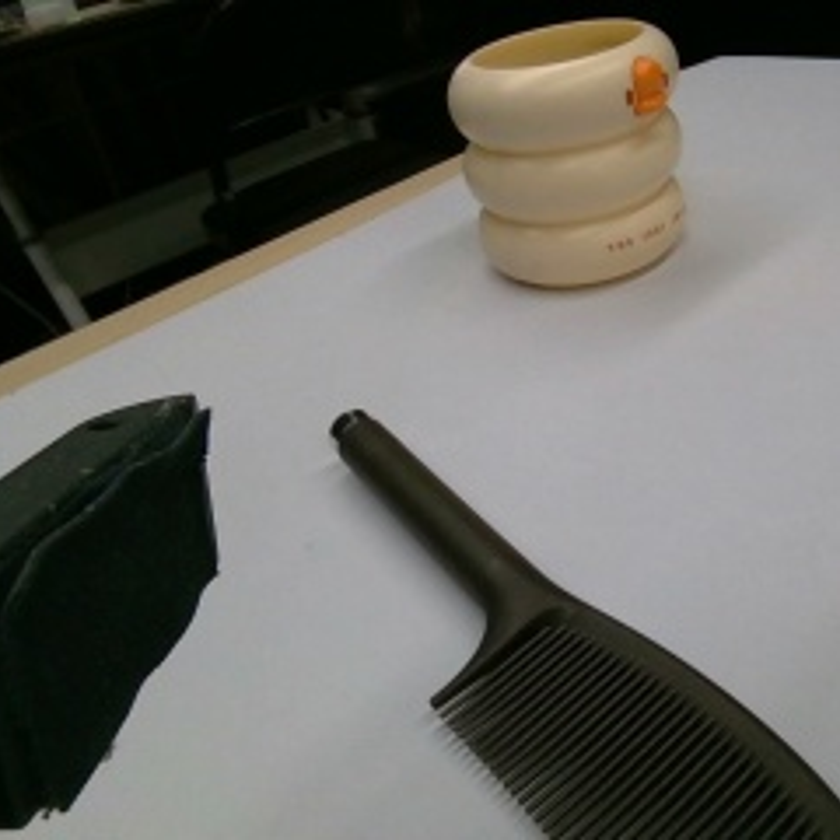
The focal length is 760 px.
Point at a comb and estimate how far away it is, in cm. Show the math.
Pixel: (610, 698)
Endpoints: (490, 771), (610, 616)
Apparent size = sqrt((610 - 490)**2 + (771 - 616)**2) = 196 px
Real size ~ 4.6 cm
Distance from the camera = focal length * real size / apparent size = 760 * 4.6 / 196 = 17.8 cm
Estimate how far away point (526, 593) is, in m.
0.20
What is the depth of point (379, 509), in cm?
25.8
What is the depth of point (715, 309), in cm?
32.5
